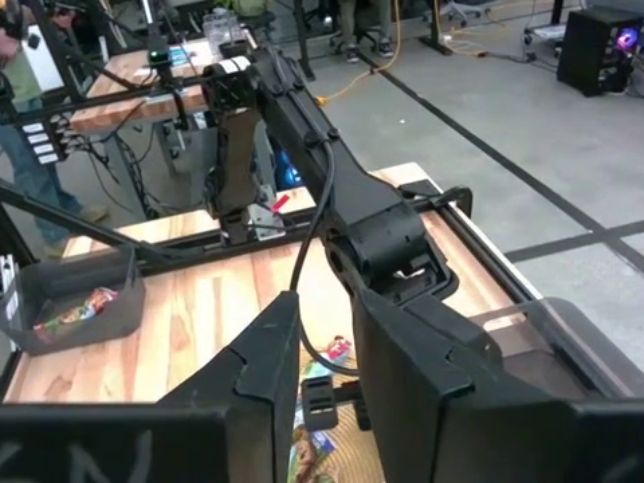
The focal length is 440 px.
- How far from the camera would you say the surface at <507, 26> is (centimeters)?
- It's roughly 475.5 cm from the lens.
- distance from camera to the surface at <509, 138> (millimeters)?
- It's roughly 2801 mm from the lens.
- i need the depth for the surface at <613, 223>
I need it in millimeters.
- Estimated at 2052 mm.
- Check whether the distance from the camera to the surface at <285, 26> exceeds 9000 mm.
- nope
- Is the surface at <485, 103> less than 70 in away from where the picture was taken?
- nope
